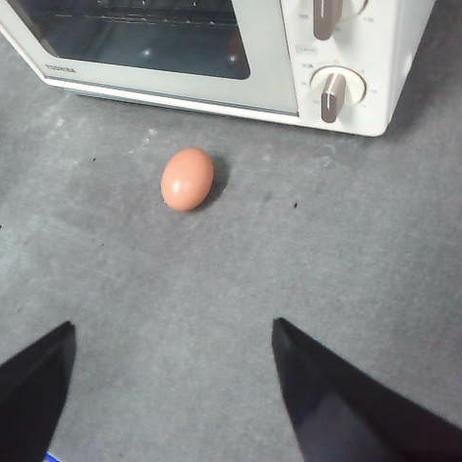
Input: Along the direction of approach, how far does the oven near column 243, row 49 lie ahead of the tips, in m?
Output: Roughly 0.230 meters.
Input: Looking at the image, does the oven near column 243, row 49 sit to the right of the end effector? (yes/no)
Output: yes
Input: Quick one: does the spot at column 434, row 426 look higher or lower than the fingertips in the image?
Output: Lower.
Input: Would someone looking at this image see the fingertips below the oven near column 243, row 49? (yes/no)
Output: Yes.
